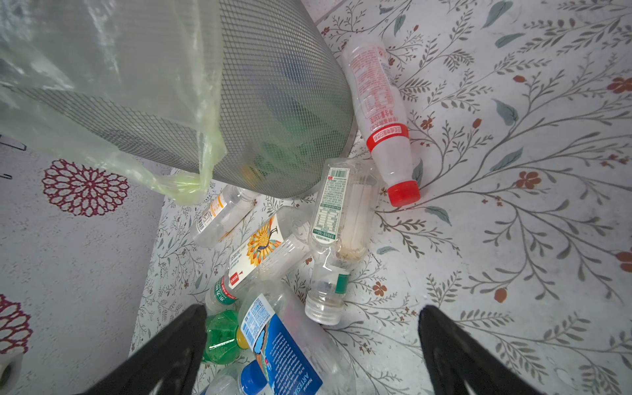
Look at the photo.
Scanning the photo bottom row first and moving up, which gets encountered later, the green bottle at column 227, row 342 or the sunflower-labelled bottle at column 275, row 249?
the sunflower-labelled bottle

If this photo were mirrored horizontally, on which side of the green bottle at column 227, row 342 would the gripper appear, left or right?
left

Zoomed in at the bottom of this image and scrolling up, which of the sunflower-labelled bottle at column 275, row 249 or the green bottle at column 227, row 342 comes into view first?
the green bottle

